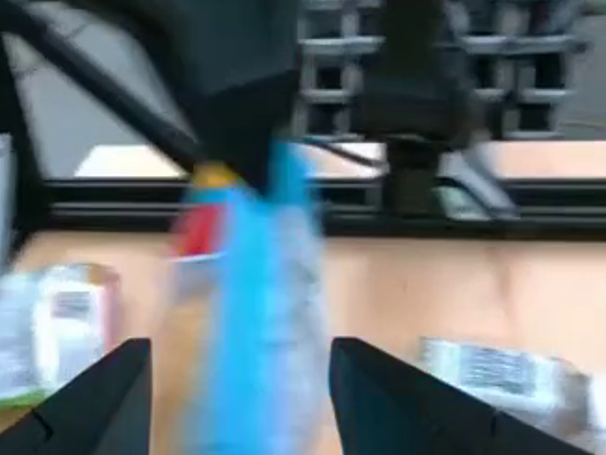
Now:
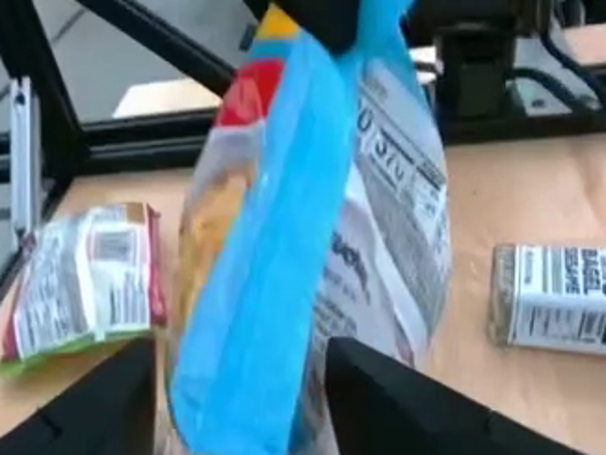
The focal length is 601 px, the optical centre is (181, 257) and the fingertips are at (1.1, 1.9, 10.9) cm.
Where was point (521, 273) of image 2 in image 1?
[433, 365]
